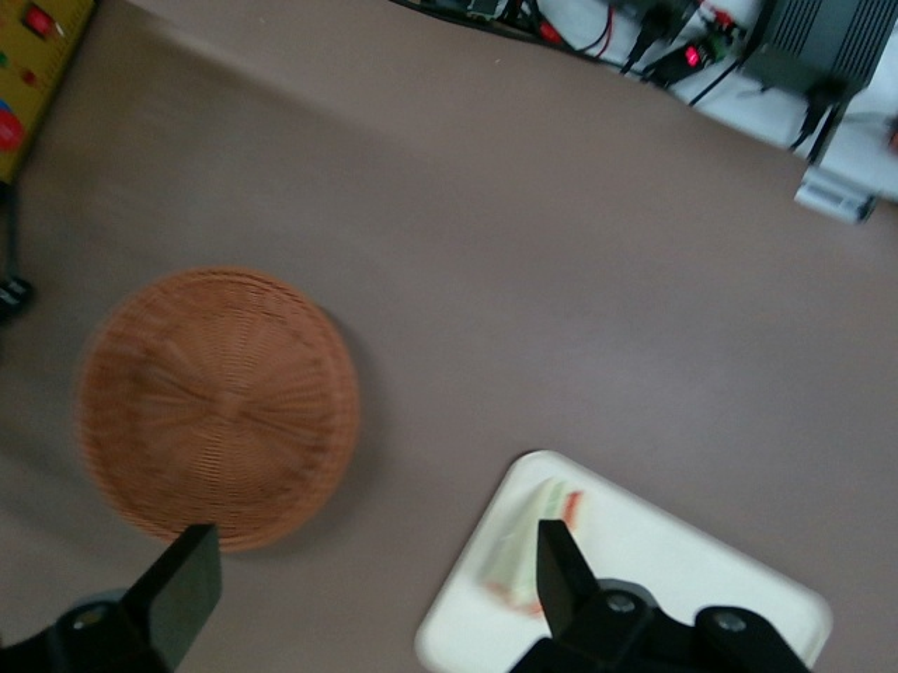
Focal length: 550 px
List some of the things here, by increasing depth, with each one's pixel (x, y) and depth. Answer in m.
black power supply: [827, 52], 0.536 m
white cutting board: [686, 569], 0.586 m
round wicker basket: [223, 397], 0.597 m

